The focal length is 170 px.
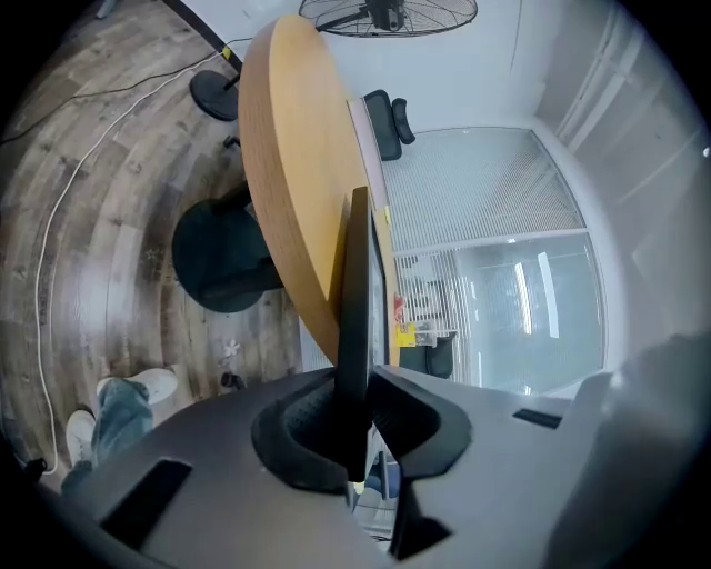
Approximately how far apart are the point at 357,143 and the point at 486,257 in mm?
1038

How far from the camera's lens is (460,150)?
1013 millimetres

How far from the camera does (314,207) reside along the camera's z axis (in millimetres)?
90

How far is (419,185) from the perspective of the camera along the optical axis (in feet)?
3.52

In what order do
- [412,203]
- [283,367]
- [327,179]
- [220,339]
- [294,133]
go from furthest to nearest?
[412,203]
[283,367]
[220,339]
[327,179]
[294,133]

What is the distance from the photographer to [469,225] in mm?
940

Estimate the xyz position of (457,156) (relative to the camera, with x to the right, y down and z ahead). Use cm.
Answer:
(79.6, -100.5, 101.7)

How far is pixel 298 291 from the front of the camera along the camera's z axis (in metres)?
0.09

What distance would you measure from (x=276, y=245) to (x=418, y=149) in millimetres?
1596

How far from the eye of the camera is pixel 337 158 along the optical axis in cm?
14.4

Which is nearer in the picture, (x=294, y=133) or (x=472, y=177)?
(x=294, y=133)

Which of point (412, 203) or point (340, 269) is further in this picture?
point (412, 203)

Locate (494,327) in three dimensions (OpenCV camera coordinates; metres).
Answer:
(0.849, 0.270, 0.839)

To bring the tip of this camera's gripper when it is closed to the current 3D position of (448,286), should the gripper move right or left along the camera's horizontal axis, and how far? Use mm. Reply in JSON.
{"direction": "right", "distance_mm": 559}

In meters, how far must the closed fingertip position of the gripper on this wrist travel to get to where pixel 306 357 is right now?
1.18

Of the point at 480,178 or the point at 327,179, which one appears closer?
the point at 327,179

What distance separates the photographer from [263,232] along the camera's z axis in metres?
0.08

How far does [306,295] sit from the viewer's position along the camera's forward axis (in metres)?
0.09

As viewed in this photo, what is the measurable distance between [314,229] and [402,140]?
1.47m

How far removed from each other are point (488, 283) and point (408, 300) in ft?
1.71

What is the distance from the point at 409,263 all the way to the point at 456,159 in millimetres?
948

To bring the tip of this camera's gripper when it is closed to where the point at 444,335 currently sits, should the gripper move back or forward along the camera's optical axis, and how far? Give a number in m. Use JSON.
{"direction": "forward", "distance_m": 0.587}

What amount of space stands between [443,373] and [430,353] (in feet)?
0.56

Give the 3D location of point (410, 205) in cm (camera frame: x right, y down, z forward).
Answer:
(37.7, -54.4, 107.3)

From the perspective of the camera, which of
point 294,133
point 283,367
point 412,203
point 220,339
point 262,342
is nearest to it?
point 294,133

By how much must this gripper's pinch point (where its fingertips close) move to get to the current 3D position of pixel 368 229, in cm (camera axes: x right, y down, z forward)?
(0.1, -9.4, 1.2)

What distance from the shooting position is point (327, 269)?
108mm
